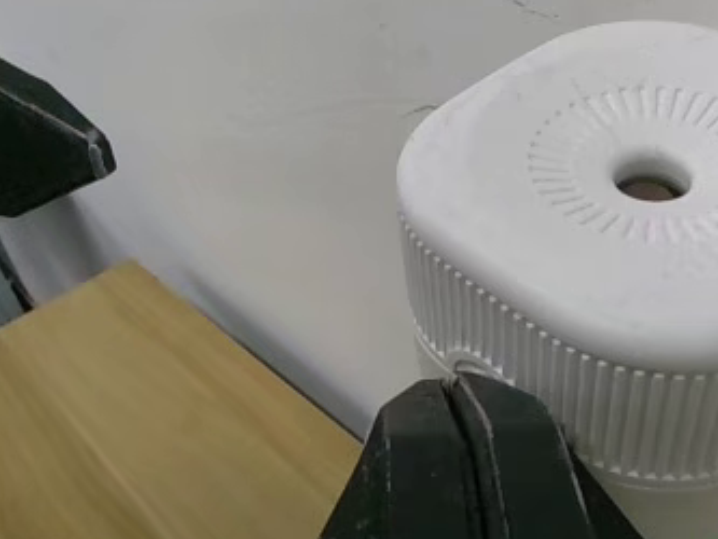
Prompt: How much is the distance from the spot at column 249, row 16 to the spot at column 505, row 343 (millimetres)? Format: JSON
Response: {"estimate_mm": 276}

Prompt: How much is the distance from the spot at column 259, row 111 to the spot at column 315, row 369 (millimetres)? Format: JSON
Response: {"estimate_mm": 178}

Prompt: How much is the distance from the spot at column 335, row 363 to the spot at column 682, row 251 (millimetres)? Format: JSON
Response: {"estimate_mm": 390}

